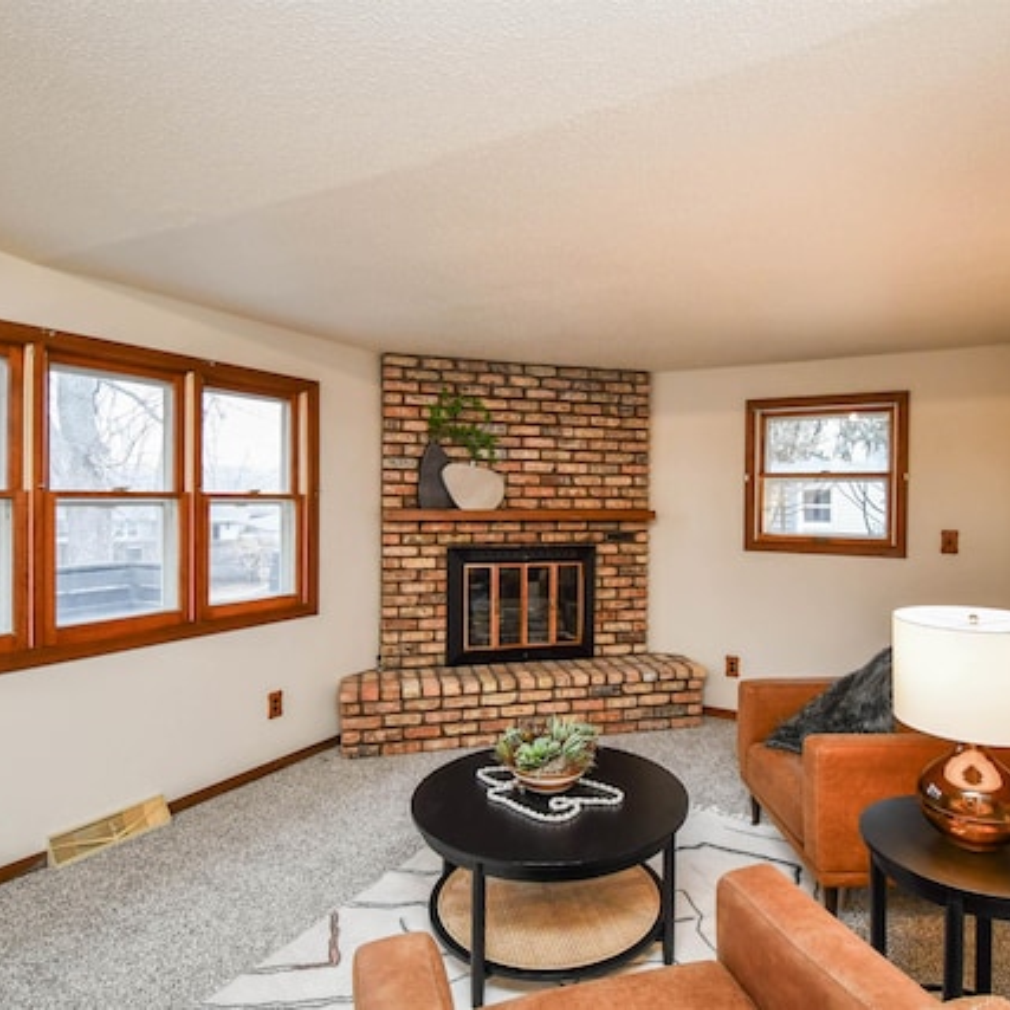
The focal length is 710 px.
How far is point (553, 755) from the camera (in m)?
2.32
